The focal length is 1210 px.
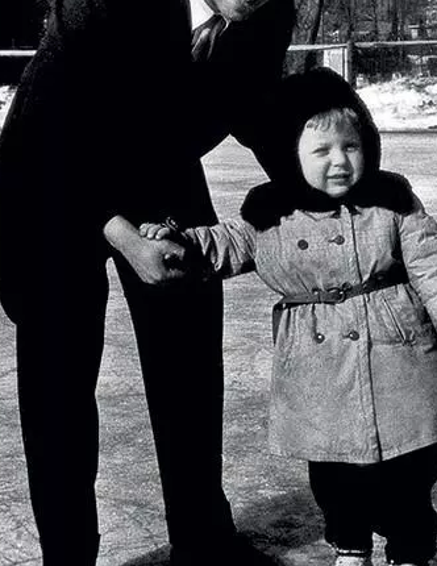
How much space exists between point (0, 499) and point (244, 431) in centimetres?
92

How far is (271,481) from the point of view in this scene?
355 cm

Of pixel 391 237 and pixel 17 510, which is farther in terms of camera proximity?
pixel 17 510

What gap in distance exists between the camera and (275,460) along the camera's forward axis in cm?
373

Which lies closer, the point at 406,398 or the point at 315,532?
the point at 406,398

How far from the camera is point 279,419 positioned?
8.36 ft

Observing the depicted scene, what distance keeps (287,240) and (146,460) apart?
1.44 meters

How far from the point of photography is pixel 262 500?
3.40 metres

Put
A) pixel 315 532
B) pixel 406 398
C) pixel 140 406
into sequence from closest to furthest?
pixel 406 398
pixel 315 532
pixel 140 406

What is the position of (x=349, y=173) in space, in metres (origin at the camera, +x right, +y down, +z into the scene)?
(0.27, -0.22, 2.46)

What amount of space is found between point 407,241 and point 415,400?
324 mm

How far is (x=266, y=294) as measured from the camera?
628cm

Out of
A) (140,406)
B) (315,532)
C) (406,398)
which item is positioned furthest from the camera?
(140,406)

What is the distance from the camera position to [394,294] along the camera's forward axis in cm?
247

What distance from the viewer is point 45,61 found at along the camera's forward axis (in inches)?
97.6

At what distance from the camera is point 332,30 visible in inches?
1791

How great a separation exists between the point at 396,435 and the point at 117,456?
157cm

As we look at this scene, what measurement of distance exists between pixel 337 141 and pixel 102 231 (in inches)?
21.4

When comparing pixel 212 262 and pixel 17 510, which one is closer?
pixel 212 262

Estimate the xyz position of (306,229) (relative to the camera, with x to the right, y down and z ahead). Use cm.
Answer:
(18, -11, 251)

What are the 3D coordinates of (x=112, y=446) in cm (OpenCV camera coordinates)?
(-34, 53, 390)

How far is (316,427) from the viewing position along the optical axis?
2479mm

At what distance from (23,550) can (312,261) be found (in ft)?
3.78
